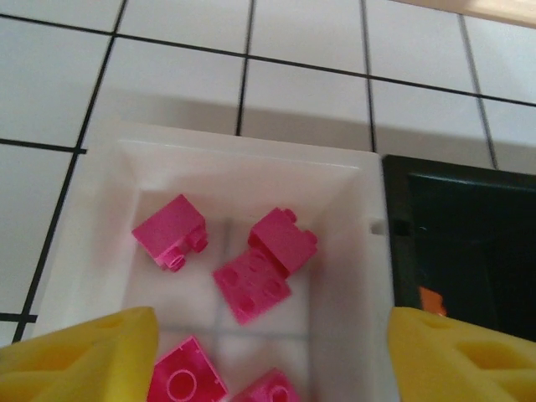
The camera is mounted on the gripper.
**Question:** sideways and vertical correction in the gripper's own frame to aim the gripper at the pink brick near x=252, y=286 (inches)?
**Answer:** To line the gripper up with the pink brick near x=252, y=286 in its own frame, it should move 0.3 inches to the left and 1.5 inches down.

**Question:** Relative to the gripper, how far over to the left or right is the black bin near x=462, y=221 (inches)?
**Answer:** Looks like 4.3 inches to the right.

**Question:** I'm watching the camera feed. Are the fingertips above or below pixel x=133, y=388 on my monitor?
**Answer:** In the photo, the fingertips are above pixel x=133, y=388.

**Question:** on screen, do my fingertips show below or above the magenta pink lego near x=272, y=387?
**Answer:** The fingertips appear above the magenta pink lego near x=272, y=387 in the photo.

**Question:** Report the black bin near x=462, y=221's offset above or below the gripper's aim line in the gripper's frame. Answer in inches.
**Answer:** For the arm to point straight at the black bin near x=462, y=221, its up/down shift in the gripper's own frame is 0.8 inches down.

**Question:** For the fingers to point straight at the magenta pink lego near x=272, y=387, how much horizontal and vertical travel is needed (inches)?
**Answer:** Roughly 0.1 inches to the right and 2.9 inches down.

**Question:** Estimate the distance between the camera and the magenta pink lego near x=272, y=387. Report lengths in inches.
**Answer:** It's 6.1 inches away.

